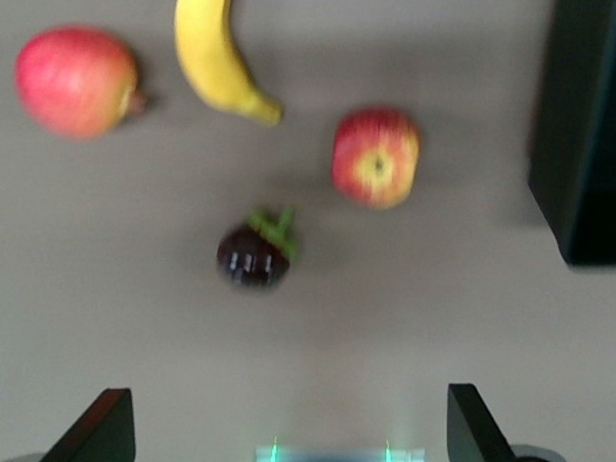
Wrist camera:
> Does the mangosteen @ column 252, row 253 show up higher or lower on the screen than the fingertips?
Higher
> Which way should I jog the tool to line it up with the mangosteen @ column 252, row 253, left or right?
Left
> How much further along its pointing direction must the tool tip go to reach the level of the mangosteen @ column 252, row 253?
269 millimeters
